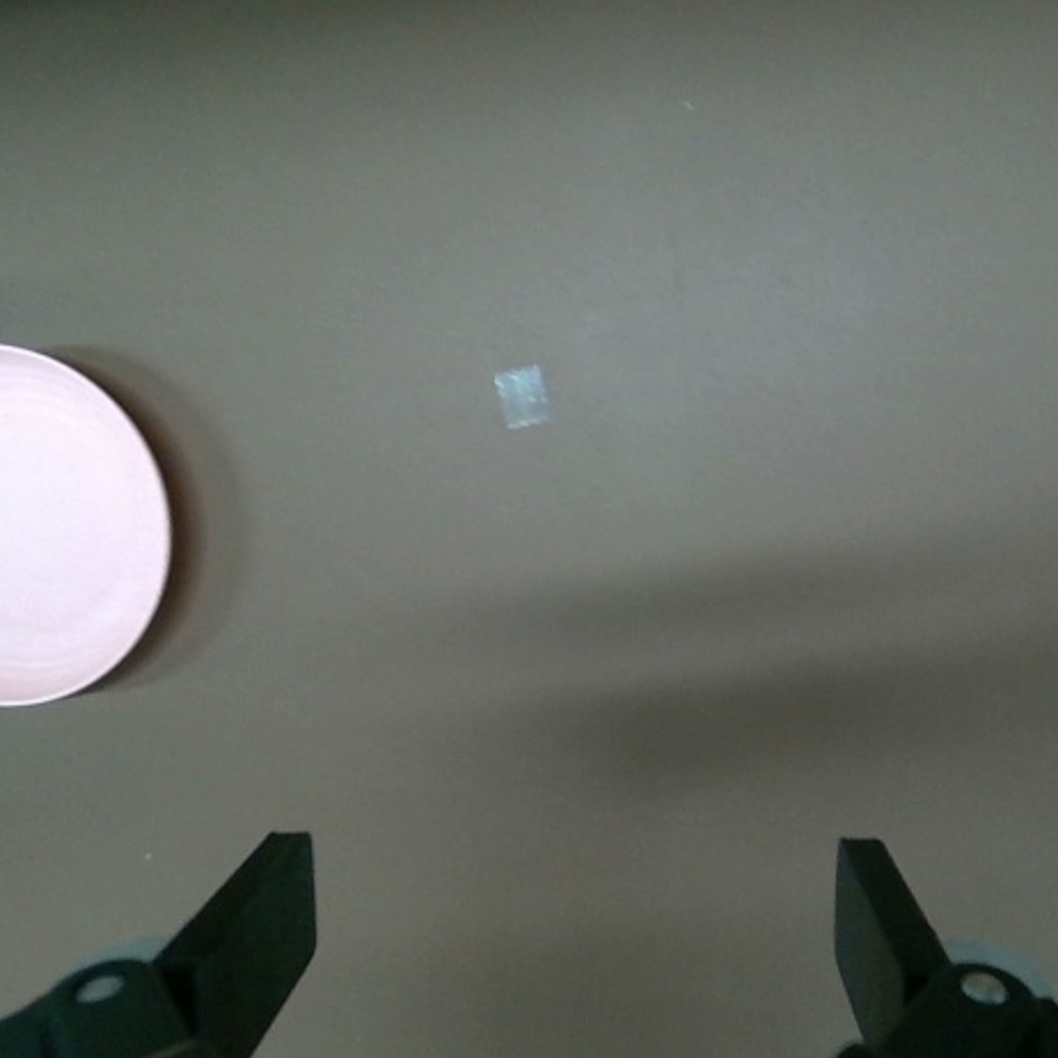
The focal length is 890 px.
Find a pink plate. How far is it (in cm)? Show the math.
Pixel: (28, 488)
Edges: (33, 353), (33, 701)
Apparent span = 701 - 353 = 348 px
True span: about 19.4 cm
Depth = focal length * true span / apparent span = 890 * 19.4 / 348 = 49.6 cm
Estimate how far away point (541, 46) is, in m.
0.461
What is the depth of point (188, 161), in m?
0.479
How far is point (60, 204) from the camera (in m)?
0.486
